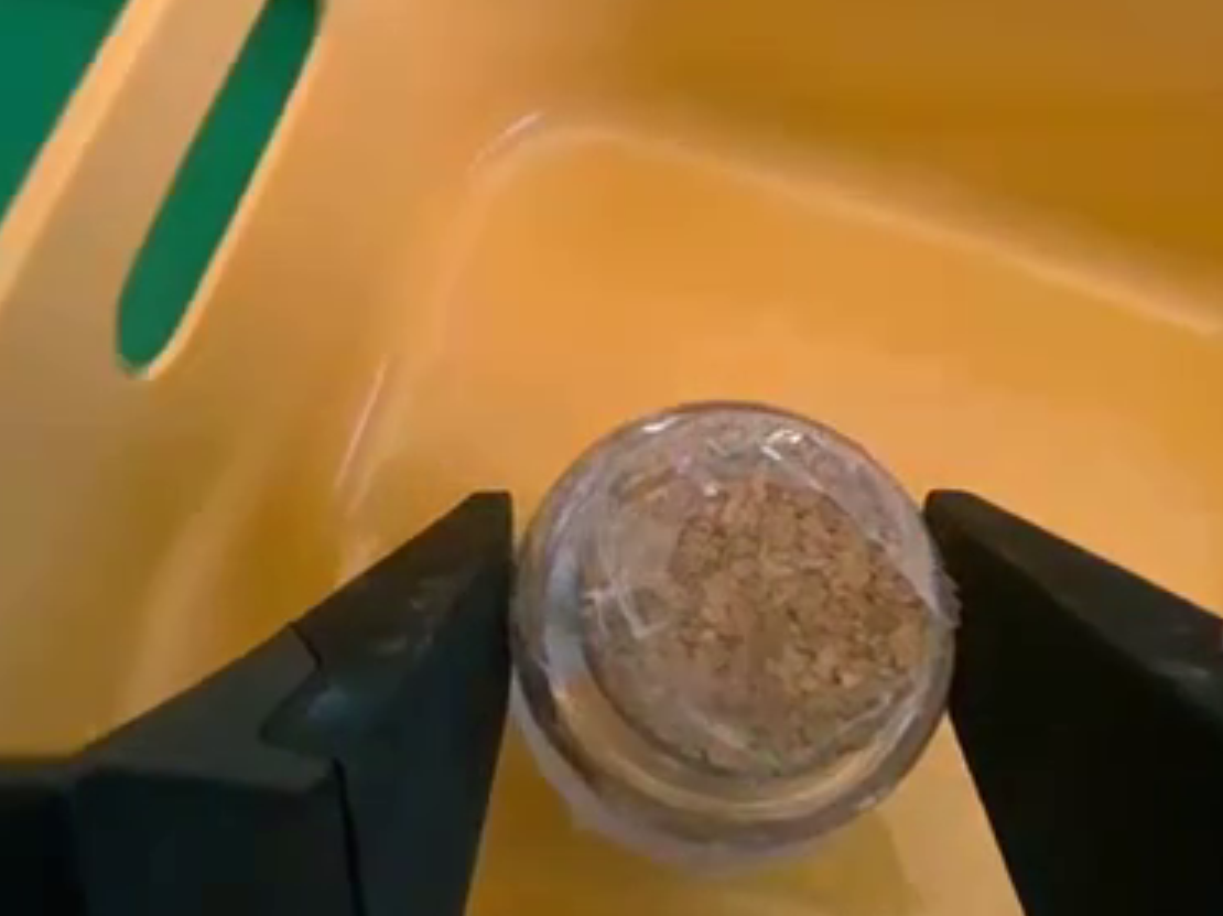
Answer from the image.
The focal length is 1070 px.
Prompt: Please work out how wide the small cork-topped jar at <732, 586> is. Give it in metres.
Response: Roughly 0.037 m.

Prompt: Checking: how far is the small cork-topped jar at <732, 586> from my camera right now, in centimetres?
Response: Maybe 9.0 cm.

